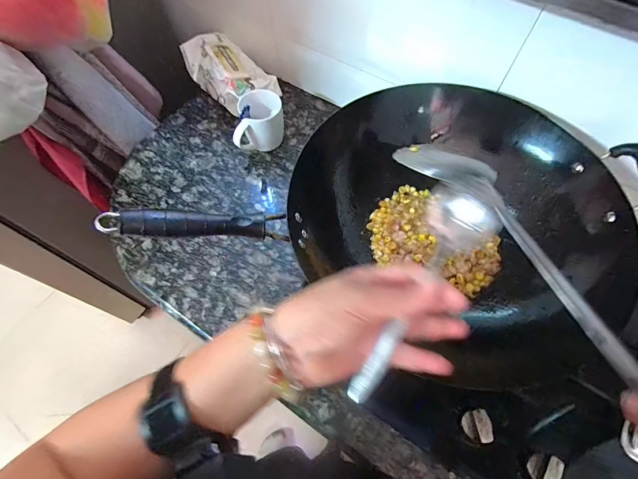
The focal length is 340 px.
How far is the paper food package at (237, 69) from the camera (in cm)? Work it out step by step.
Endpoints: (205, 33), (279, 96)
True size ≈ 21.9 cm
Size in pixels = √((279 - 205)² + (96 - 33)²) = 97 px
Distance = focal length · true size / size in pixels = 340 · 21.9 / 97 = 76.8 cm
